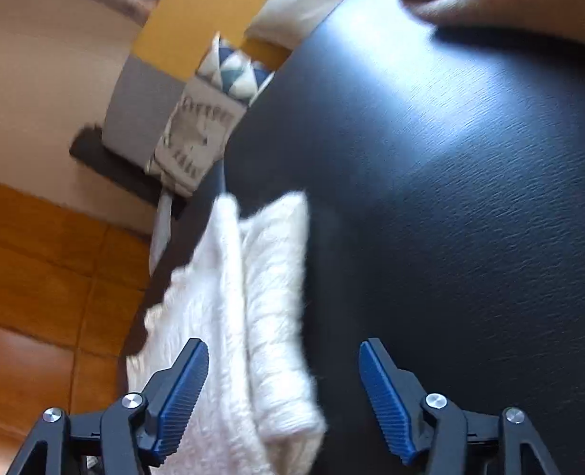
Determine whether pixel column 404, row 38 is located at a distance greater than 0.3 m from the camera. Return JSON. -> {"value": false}
Determine whether pixel column 82, row 288 is located at a distance greater than 0.71 m from the camera. Return JSON. -> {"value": true}
Determine whether pixel column 226, row 265 is located at a distance greater than 0.1 m from the camera. Return JSON. -> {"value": true}
Determine whether pixel column 51, row 273 is located at a distance greater than 2 m from the camera. Return JSON. -> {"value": false}
Determine whether pixel column 146, row 179 is located at a distance greater than 3 m from the camera. Return JSON. -> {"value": false}
Determine whether pixel column 285, row 208 is located at a distance greater than 0.42 m from the camera. Return JSON. -> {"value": false}
please estimate depth for pixel column 531, row 333
Use m. Return JSON. -> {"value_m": 0.078}
